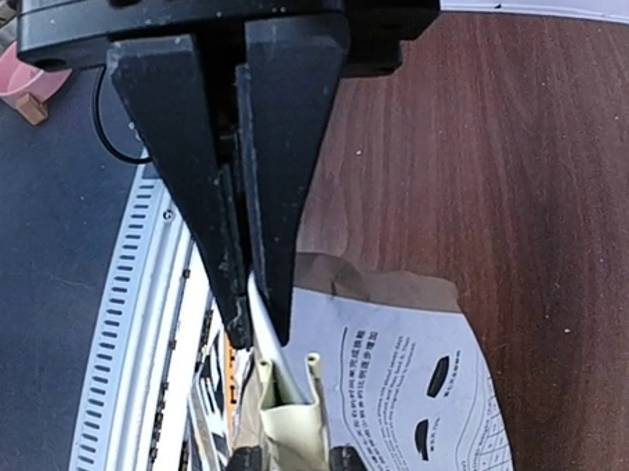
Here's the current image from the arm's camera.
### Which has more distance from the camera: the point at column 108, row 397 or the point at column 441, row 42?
The point at column 441, row 42.

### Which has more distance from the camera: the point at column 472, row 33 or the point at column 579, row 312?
The point at column 472, row 33.

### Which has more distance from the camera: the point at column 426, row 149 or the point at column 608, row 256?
The point at column 426, row 149.

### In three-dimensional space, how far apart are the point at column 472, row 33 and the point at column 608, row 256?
Approximately 283mm.

